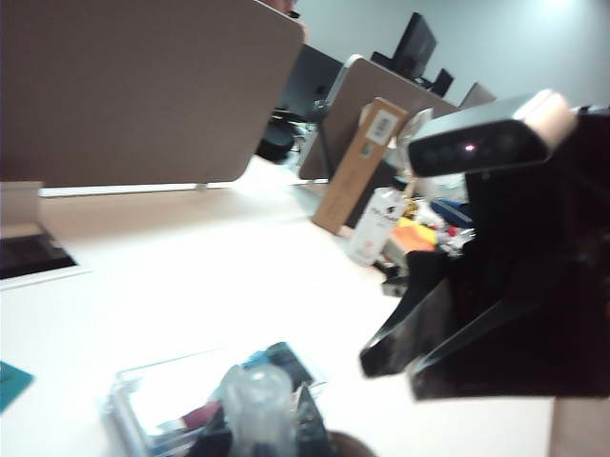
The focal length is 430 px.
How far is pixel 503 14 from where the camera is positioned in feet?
11.560

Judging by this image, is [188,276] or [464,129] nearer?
[464,129]

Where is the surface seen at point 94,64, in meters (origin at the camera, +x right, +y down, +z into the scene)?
(-0.258, -0.195, 0.513)

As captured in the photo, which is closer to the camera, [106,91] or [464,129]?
[464,129]

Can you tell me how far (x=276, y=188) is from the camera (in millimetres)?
1031

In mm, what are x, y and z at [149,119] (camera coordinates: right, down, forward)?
(-236, -159, 625)

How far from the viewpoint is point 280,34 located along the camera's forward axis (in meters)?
0.720

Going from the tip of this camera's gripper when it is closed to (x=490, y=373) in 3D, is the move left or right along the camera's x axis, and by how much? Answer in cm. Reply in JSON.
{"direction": "right", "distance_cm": 7.9}

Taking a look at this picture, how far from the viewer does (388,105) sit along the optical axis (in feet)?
2.725

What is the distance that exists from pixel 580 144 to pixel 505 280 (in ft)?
0.275

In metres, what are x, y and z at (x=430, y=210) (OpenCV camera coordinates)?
(0.399, -0.064, 1.474)

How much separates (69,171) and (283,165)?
68.6 centimetres

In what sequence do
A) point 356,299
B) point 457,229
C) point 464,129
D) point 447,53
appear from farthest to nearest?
point 447,53, point 457,229, point 356,299, point 464,129

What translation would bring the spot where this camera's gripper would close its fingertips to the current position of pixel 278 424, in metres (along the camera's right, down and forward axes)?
(0.002, 0.005, 0.000)

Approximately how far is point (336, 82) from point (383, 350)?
0.875m

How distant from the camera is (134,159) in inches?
25.66

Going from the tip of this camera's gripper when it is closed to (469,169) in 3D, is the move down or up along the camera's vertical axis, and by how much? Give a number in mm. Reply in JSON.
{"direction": "up", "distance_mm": 66}

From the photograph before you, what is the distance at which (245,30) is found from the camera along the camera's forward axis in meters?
0.657

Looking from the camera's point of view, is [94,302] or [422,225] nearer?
[94,302]

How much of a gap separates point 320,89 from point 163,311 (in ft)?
3.572

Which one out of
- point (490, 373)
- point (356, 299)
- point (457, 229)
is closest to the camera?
point (490, 373)

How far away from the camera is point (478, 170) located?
0.203 m

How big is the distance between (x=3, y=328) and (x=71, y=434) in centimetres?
12.7

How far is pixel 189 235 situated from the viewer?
0.674m

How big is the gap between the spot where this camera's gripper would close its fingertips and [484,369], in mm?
110

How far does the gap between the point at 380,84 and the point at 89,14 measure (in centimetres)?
75.0

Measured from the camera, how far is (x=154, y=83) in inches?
23.34
